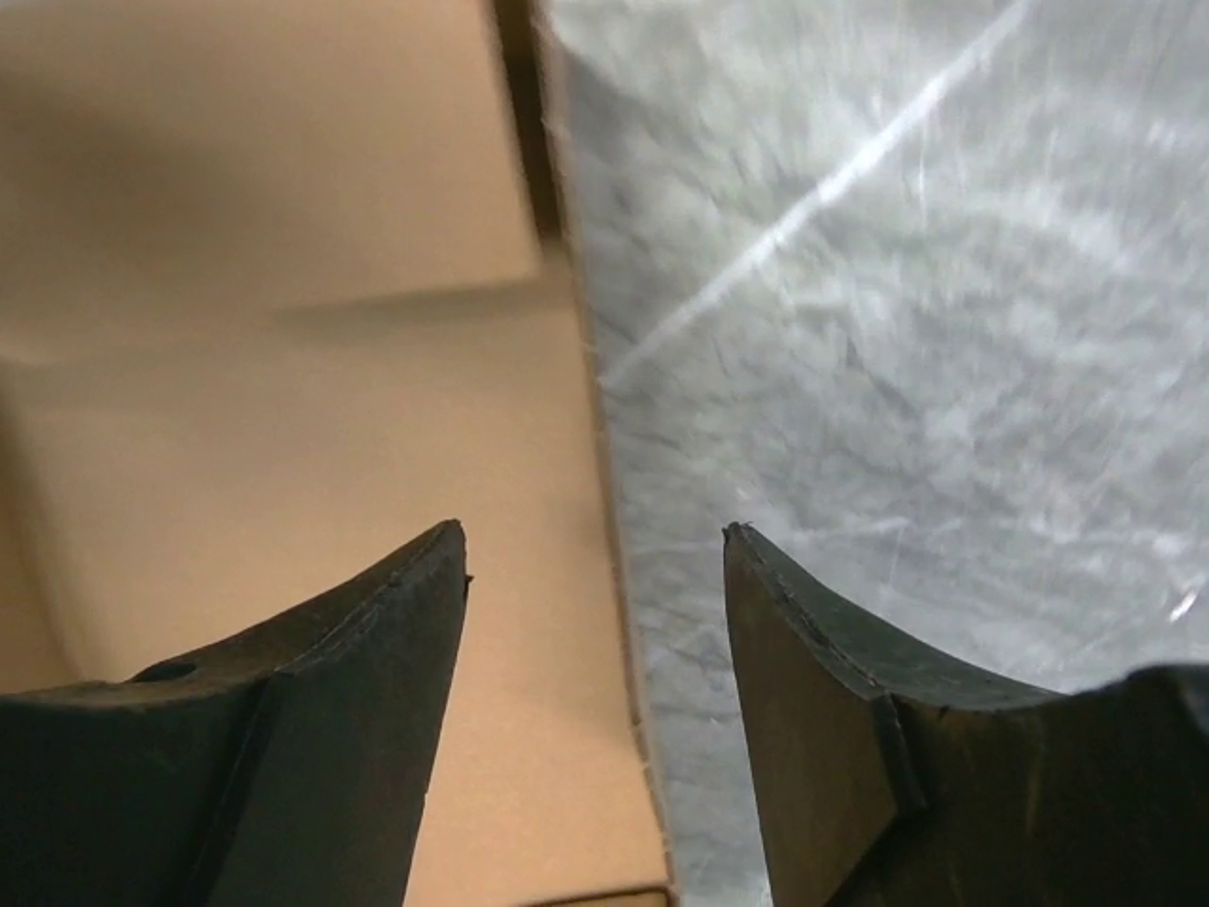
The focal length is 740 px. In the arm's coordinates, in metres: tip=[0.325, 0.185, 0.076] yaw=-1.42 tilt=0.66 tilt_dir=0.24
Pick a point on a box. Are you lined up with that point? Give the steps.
Box: pixel (229, 435)
Going straight down, the gripper lands at: (616, 470)
Error right in the image ≈ -0.109 m
Error up in the image ≈ 0.008 m
Image right, in the arm's axes = (cos(yaw), sin(yaw)) = (cos(-1.42), sin(-1.42)) = (0.150, -0.989)
Image up, in the arm's axes = (-sin(yaw), cos(yaw)) = (0.989, 0.150)
Move = error right × image right + error up × image up = -0.109 × (0.150, -0.989) + 0.008 × (0.989, 0.150) = (-0.008, 0.109) m
New position = tip + move = (0.325, 0.185) + (-0.008, 0.109) = (0.317, 0.294) m
Distance to move = √((-0.008)² + 0.109²) = 0.109 m
Lined up (within 0.02 m)? 0.109 ≥ 0.02, so no
